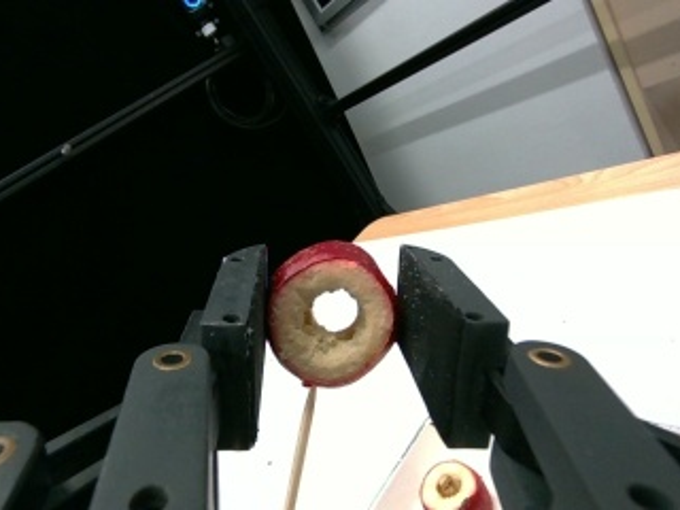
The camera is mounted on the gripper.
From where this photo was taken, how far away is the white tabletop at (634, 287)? 28.5 centimeters
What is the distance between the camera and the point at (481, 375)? 7.6 centimeters
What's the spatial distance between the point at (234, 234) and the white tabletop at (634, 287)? 123.0 centimeters
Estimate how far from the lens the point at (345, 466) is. 28.7 centimeters
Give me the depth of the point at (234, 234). 140.7 centimeters
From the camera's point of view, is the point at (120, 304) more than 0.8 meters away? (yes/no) Yes
